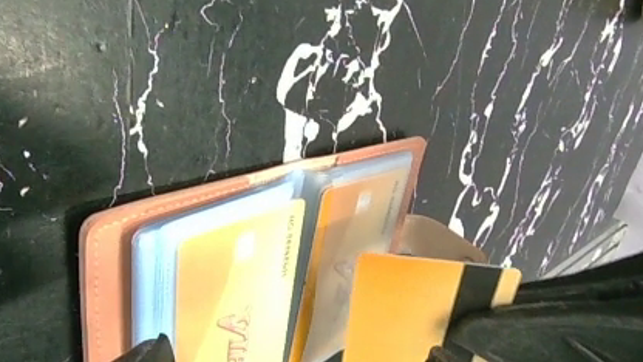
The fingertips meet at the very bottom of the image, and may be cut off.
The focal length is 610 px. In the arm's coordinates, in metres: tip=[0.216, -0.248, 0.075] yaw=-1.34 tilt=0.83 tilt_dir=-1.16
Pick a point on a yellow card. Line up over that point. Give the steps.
Yellow card: at (235, 268)
Going straight down, the gripper lands at: (175, 265)
Offset right in the picture ≈ 0.021 m
Offset up in the picture ≈ -0.015 m
Picture right, in the arm's axes = (cos(yaw), sin(yaw)) = (cos(-1.34), sin(-1.34)) = (0.229, -0.973)
Picture up, in the arm's axes = (-sin(yaw), cos(yaw)) = (0.973, 0.229)
Move = offset right × picture right + offset up × picture up = 0.021 × (0.229, -0.973) + (-0.015) × (0.973, 0.229) = (-0.010, -0.024) m
New position = tip + move = (0.216, -0.248) + (-0.010, -0.024) = (0.206, -0.272) m
Length of the move = √((-0.010)² + (-0.024)²) = 0.026 m
Already lined up (within 0.02 m)? 0.026 ≥ 0.02, so no
